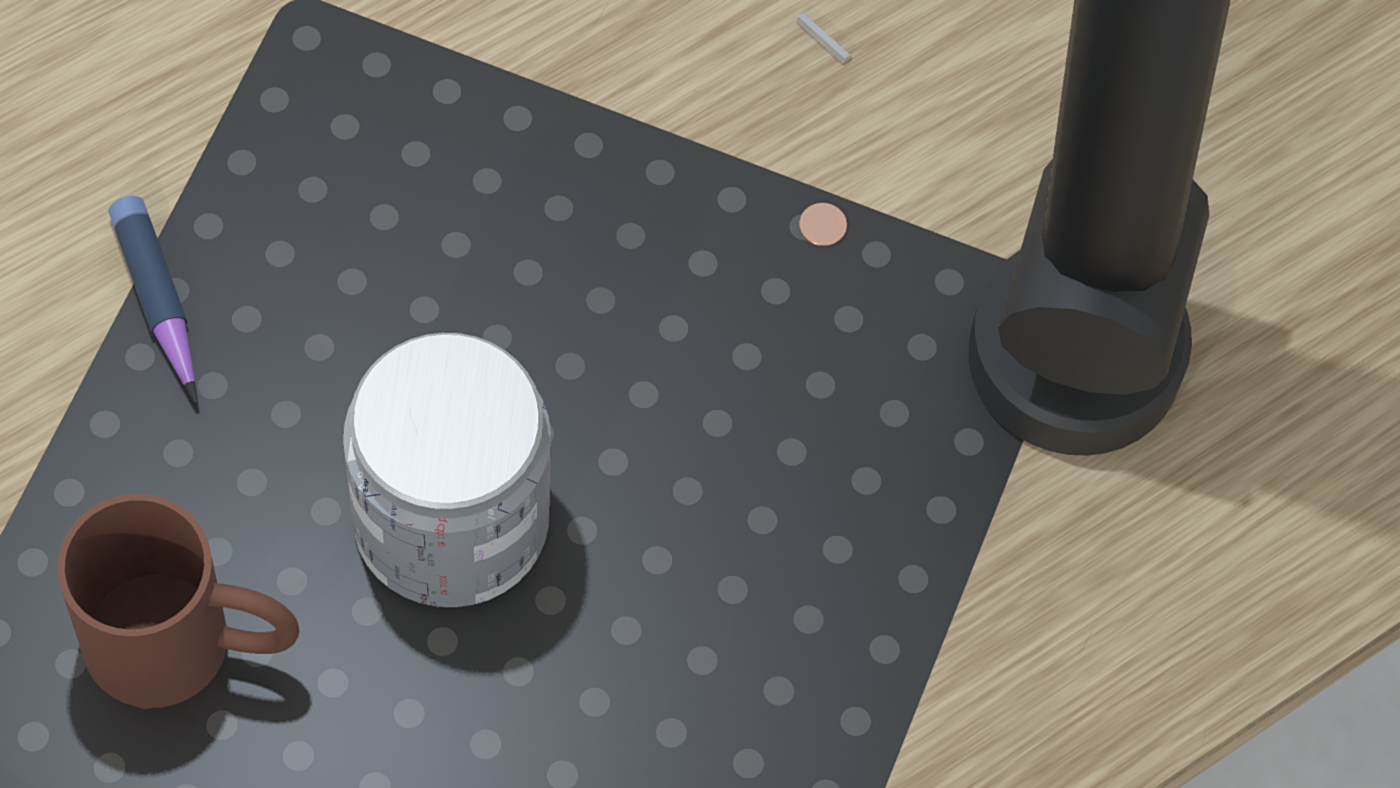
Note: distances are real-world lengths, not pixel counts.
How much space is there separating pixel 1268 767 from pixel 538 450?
1.08 metres

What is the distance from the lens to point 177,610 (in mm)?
1578

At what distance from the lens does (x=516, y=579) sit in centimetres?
158.4

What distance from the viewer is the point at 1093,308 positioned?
4.979ft

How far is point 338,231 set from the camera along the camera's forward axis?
166.4cm

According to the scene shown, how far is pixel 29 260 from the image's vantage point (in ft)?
5.42

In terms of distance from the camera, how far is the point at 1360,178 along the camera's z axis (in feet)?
5.58

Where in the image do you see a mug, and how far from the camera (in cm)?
(147,585), 158.2 cm

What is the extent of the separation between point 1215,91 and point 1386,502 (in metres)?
0.23

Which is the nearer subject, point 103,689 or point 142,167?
point 103,689

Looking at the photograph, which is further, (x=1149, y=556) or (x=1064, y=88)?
(x=1149, y=556)

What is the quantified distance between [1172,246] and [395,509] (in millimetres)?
351

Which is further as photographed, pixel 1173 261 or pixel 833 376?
pixel 833 376

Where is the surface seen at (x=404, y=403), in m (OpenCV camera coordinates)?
(-0.126, 0.004, 1.503)

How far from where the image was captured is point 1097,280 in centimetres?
151.5

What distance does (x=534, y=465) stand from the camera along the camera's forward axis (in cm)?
151.1

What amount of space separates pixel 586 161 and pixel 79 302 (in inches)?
9.81

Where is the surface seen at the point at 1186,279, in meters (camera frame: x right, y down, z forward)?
(0.215, -0.051, 1.551)
